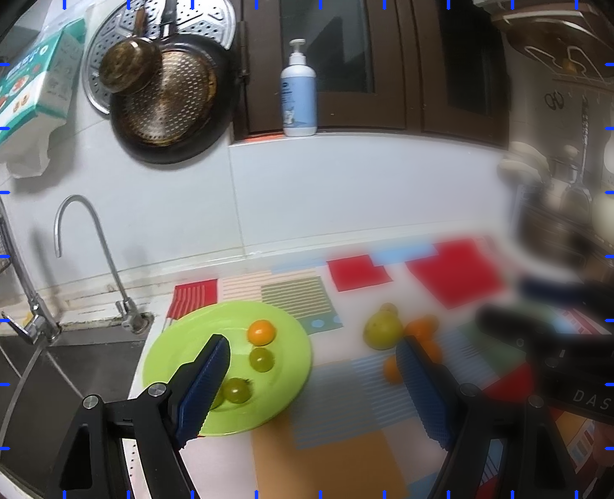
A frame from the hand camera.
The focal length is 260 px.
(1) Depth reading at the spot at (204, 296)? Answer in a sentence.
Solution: From the viewpoint of this photo, the spot at (204, 296) is 42.3cm away.
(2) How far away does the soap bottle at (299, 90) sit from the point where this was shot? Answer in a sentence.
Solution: Measured from the camera, the soap bottle at (299, 90) is 38.1cm away.
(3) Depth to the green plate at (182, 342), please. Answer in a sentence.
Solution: The distance from the camera to the green plate at (182, 342) is 31.7cm.
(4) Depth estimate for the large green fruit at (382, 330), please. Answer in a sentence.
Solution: The large green fruit at (382, 330) is at a depth of 28.5cm.
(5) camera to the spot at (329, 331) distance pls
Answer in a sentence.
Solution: The distance between the lens and the spot at (329, 331) is 34.1cm.
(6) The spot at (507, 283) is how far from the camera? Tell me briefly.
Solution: Measured from the camera, the spot at (507, 283) is 39.8cm away.
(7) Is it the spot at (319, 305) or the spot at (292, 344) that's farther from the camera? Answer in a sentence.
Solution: Between the spot at (319, 305) and the spot at (292, 344), the greater distance from the camera belongs to the spot at (319, 305).
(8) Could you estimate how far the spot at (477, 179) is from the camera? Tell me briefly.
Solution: The spot at (477, 179) lies at roughly 51.9cm from the camera.
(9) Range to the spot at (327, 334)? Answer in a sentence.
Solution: Seen from the camera, the spot at (327, 334) lies at a depth of 33.8cm.
